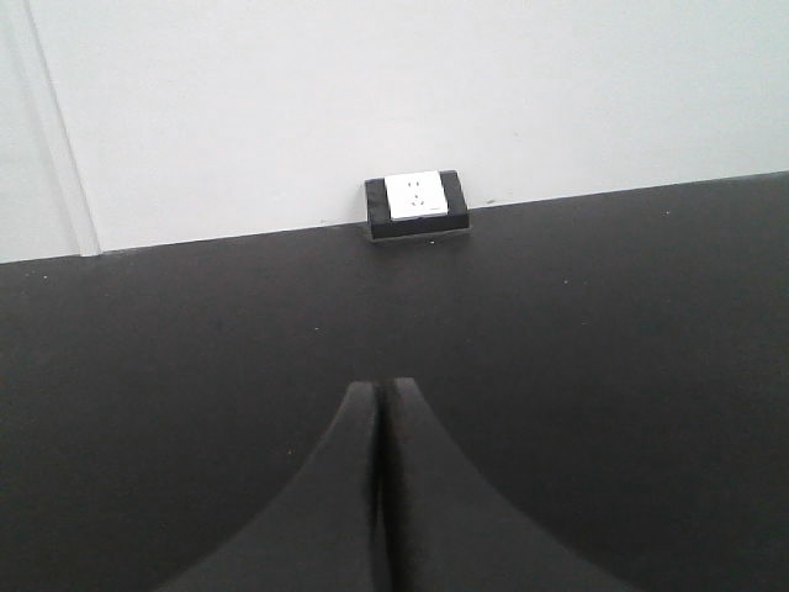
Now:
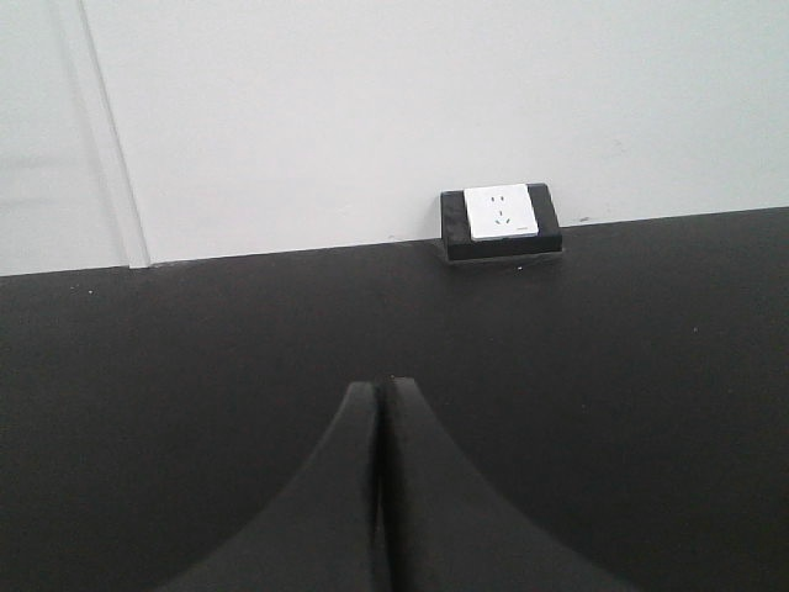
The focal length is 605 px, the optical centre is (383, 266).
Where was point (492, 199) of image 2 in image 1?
[409, 184]
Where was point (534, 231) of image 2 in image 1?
[445, 211]
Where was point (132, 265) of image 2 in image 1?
[83, 254]
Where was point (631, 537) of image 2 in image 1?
[491, 424]
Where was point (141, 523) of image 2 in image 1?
[105, 444]
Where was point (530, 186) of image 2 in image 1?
[442, 173]
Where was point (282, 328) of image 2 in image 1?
[224, 298]
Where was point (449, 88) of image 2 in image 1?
[367, 87]
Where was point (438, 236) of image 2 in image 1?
[364, 219]
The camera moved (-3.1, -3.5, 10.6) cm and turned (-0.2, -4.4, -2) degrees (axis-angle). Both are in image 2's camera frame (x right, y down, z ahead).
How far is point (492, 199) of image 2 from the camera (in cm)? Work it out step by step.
Match in image 1: (409, 184)
Lens distortion: small
With the camera's turn undone = (409, 184) rotated by (0.2, 4.4, 2) degrees = (459, 183)
Parallax in x = 459 - 492 = -33 px
Pixels from centre = 459 - 383 = 76 px
Depth = (focal length * move right - pixels from centre * move ahead) / parallax = (605 * (-3.1) - 76 * 10.6) / (-33) = (-1875.5 - 805.6) / (-33) = -2681.1 / (-33) = 81.2 cm
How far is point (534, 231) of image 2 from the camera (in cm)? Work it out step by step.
Match in image 1: (445, 211)
Lens distortion: small
With the camera's turn undone = (445, 211) rotated by (0.2, 4.4, 2) degrees = (494, 211)
Parallax in x = 494 - 534 = -40 px
Pixels from centre = 494 - 383 = 111 px
Depth = (focal length * move right - pixels from centre * move ahead) / parallax = (605 * (-3.1) - 111 * 10.6) / (-40) = (-1875.5 - 1176.6) / (-40) = -3052.1 / (-40) = 76.3 cm
